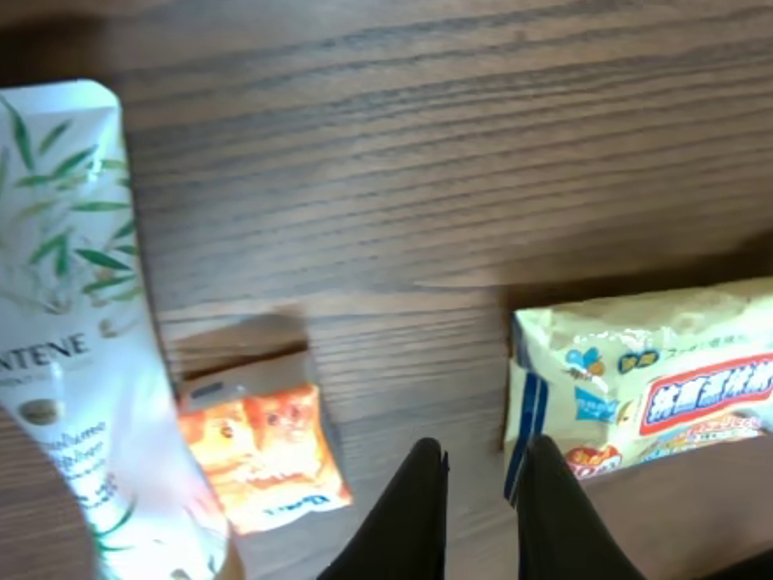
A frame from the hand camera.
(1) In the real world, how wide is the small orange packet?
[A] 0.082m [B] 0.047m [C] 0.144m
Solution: B
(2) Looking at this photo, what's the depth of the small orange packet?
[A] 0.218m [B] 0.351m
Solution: A
